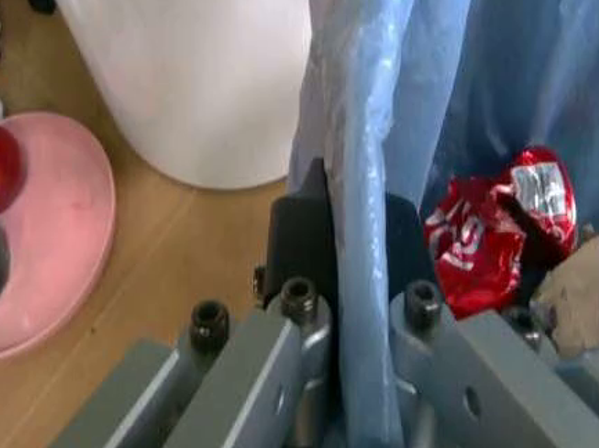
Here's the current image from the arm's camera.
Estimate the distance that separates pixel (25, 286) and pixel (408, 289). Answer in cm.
47.7cm.
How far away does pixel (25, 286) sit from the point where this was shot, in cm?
45.8cm.
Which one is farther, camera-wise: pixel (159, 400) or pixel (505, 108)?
Pixel (505, 108).
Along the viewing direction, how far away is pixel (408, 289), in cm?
9.3cm.
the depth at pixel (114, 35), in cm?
34.8cm.
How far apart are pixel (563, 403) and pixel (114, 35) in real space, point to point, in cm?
36.3cm.
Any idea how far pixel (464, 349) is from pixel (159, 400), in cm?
5.3cm.
